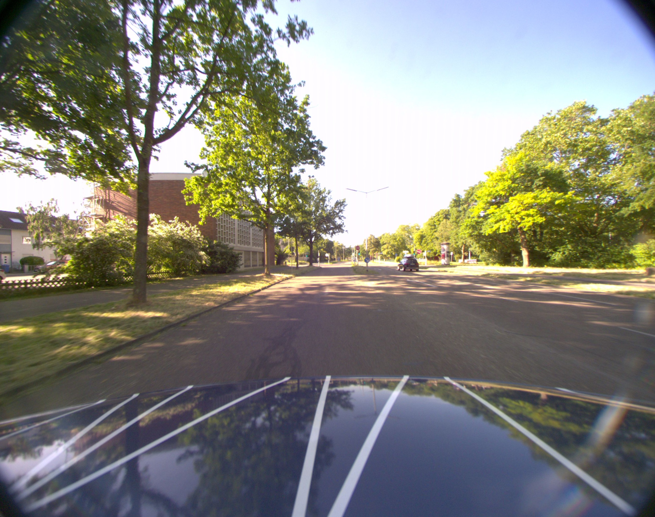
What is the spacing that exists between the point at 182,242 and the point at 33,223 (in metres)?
33.6

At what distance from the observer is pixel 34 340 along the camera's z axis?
4.68 m

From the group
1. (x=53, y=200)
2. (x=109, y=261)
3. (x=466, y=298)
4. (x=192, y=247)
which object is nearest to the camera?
(x=466, y=298)

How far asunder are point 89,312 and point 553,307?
49.3 feet

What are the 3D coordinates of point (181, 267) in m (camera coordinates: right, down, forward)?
(-12.32, 0.53, 19.27)

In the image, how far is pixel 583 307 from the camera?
804 centimetres

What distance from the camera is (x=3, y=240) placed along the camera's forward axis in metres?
33.3

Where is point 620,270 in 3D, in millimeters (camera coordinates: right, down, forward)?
(25026, 834, 19754)

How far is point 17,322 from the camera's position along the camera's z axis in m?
6.08

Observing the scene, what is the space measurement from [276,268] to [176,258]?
64.1ft

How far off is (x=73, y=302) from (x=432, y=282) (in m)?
18.0

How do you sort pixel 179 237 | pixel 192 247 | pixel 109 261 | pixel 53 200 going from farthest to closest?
pixel 53 200
pixel 192 247
pixel 179 237
pixel 109 261

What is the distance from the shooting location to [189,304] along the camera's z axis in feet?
26.6

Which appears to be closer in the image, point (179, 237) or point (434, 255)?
point (179, 237)

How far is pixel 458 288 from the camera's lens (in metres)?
12.7

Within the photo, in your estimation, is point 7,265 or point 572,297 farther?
point 7,265

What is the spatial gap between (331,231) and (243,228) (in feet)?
52.4

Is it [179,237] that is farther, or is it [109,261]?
[179,237]

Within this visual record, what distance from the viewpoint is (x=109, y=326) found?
5.58 m

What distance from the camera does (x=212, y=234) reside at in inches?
946

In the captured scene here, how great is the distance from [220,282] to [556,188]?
31.0m

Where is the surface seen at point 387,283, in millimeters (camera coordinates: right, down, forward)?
(3673, 1431, 14462)

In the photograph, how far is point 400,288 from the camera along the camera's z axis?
480 inches
